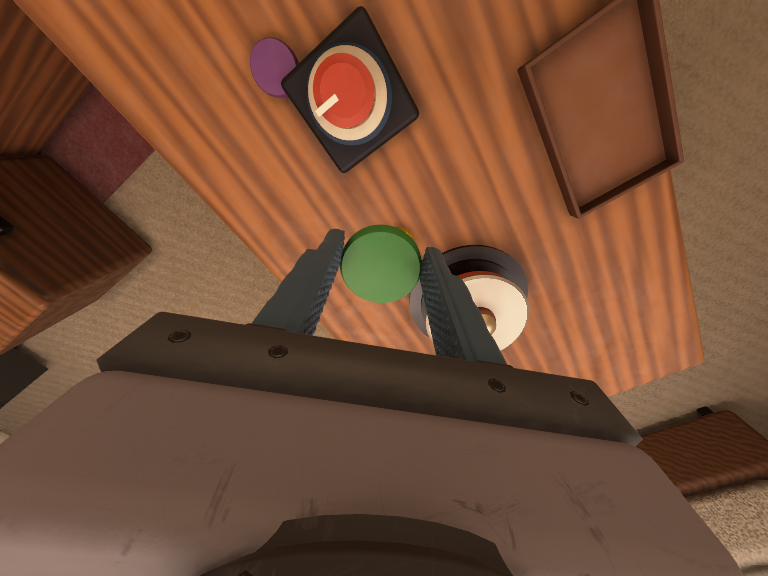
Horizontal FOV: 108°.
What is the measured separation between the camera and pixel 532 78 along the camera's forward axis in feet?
1.098

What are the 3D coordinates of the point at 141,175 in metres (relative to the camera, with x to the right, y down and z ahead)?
(-0.971, -0.451, 1.119)

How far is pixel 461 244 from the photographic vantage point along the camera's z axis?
0.462m

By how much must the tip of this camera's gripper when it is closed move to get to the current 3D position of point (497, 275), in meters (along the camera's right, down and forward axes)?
(0.170, 0.007, 0.211)

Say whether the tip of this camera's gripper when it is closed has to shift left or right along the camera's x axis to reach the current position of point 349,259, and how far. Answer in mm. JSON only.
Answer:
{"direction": "left", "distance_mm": 24}

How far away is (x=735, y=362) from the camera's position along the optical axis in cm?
153.4

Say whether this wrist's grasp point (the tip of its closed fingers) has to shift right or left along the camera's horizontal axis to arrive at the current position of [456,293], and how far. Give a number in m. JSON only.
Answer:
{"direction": "right", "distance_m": 0.038}

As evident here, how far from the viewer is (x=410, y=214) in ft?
1.442

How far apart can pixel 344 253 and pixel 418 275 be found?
55 mm

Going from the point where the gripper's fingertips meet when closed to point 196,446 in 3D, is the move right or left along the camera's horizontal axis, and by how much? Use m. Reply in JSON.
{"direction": "left", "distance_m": 0.031}

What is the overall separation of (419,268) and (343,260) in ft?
0.179

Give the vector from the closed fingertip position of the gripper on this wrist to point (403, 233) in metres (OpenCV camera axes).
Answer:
(0.014, -0.012, -0.014)

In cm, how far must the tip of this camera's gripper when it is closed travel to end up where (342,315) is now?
34.5

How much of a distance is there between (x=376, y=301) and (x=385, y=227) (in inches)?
2.25

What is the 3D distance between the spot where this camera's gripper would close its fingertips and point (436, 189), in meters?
0.260

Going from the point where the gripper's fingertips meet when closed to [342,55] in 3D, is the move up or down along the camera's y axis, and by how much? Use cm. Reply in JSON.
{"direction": "up", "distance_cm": 21.0}

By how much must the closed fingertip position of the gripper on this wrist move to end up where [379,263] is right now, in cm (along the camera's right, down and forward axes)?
(-0.3, 0.8, -0.9)

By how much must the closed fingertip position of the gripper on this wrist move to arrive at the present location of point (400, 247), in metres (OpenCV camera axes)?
(0.012, -0.002, -0.014)

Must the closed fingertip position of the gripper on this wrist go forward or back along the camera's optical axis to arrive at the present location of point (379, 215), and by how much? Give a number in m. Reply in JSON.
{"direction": "forward", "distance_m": 0.234}

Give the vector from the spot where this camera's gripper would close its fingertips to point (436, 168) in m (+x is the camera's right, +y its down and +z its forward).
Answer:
(0.077, -0.149, 0.200)
